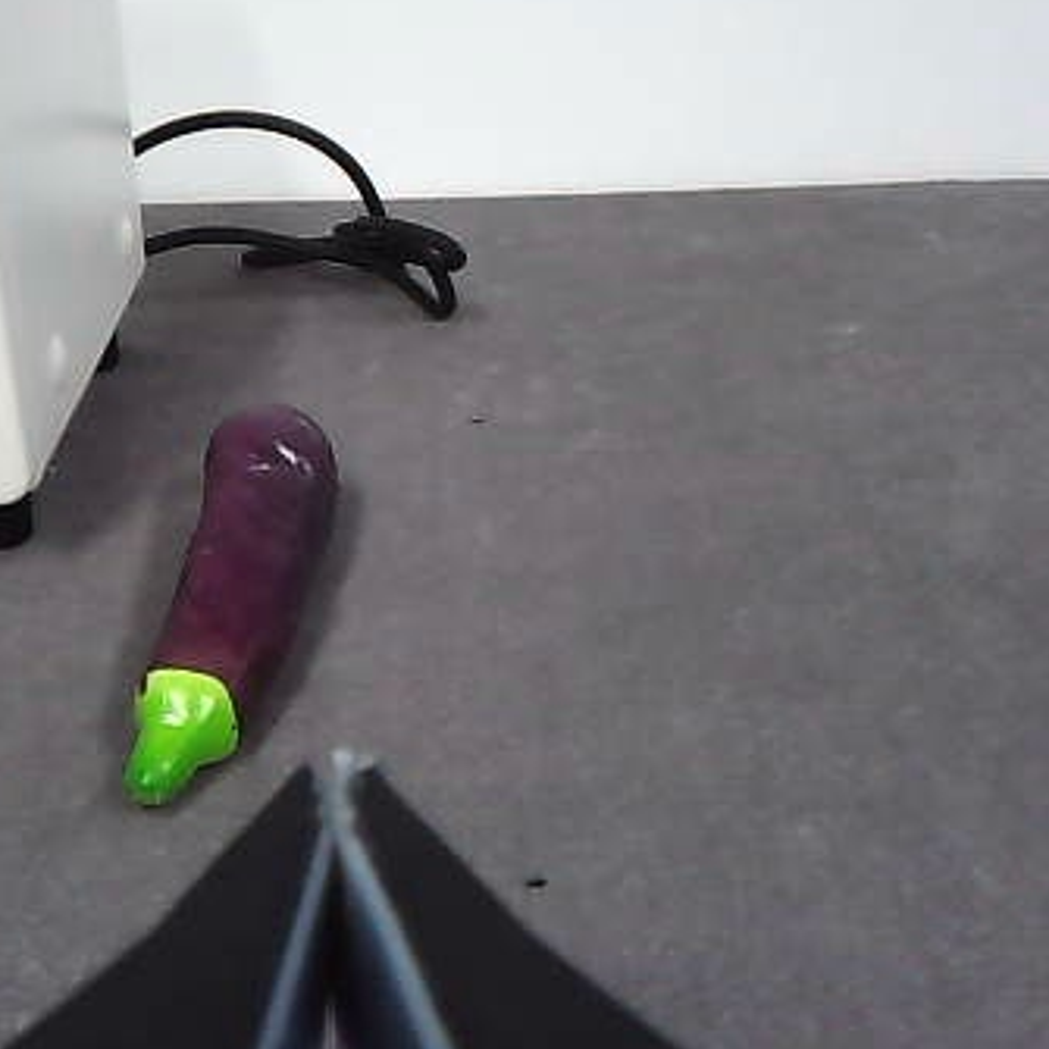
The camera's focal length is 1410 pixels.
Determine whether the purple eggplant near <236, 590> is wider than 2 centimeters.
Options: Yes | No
Yes
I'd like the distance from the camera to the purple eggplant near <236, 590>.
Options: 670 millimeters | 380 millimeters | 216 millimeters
380 millimeters
